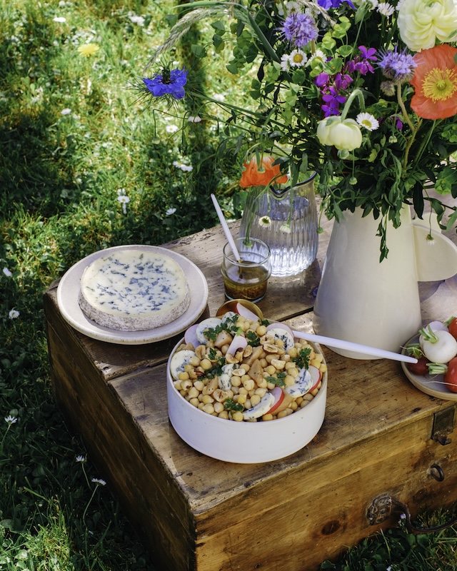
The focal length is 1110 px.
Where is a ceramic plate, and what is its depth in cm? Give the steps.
Position in the image: (130, 337)
Opposite edges: (58, 304), (207, 297)
Apparent size = √((207 - 58)² + (304 - 297)²) = 149 px
True size ≈ 21.7 cm
Distance from the camera = focal length × true size / apparent size = 1110 × 21.7 / 149 = 161.7 cm
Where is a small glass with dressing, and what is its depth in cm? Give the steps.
Position in the image: (246, 269)
Opposite edges: (243, 298), (250, 238)
Apparent size = √((250 - 243)² + (298 - 238)²) = 60 px
True size ≈ 9.1 cm
Distance from the camera = focal length × true size / apparent size = 1110 × 9.1 / 60 = 168.3 cm
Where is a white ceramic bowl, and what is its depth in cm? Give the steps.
Position in the image: (245, 432)
Opposite edges: (172, 425), (318, 431)
Apparent size = √((318 - 172)² + (431 - 425)²) = 146 px
True size ≈ 18.5 cm
Distance from the camera = focal length × true size / apparent size = 1110 × 18.5 / 146 = 140.7 cm
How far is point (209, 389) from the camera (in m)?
1.397
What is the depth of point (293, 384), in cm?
139.7
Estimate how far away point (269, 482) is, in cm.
142.6
